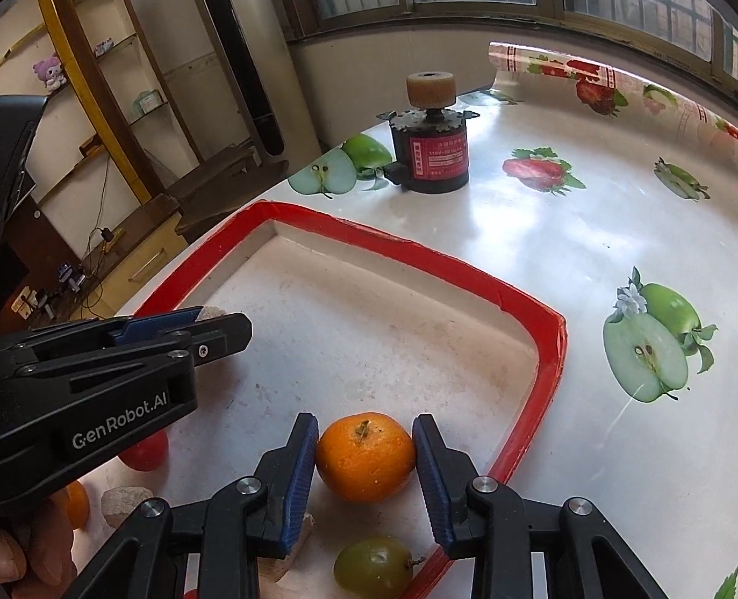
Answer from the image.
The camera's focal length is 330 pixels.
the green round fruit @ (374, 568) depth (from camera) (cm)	8
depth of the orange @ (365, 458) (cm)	9
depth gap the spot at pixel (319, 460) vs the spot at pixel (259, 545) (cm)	5
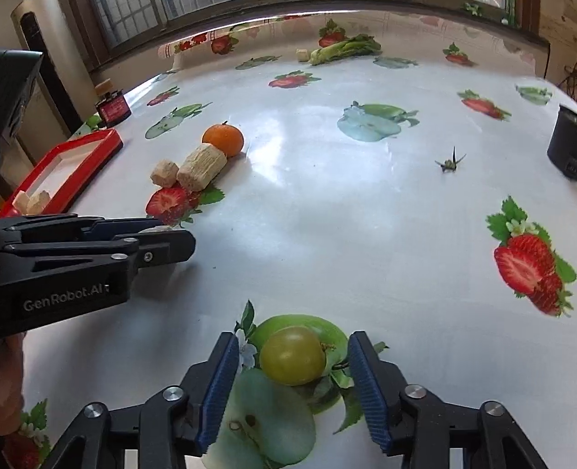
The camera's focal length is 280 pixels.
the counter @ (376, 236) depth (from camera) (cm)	16
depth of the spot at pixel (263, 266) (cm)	16
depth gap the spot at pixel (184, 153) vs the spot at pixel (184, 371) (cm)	15
